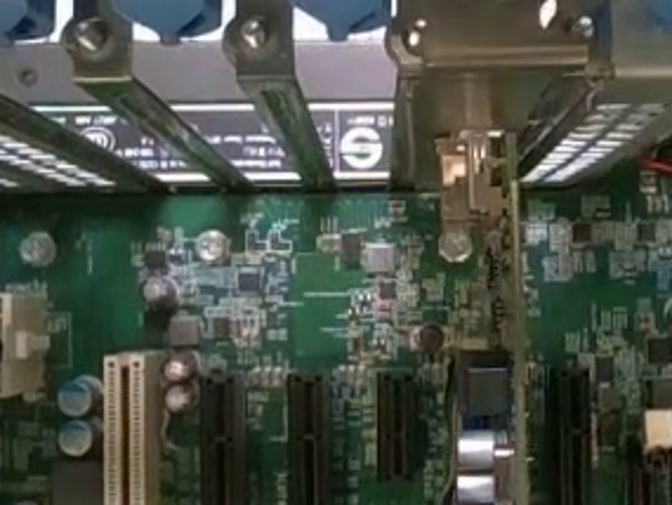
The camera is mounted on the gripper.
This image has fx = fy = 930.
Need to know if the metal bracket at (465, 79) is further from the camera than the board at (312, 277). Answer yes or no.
no
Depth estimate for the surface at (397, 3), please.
11.4 cm
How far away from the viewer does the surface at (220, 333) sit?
22.5 cm
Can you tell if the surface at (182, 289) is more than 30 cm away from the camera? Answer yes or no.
no
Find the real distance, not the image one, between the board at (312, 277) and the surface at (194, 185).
3.5 cm
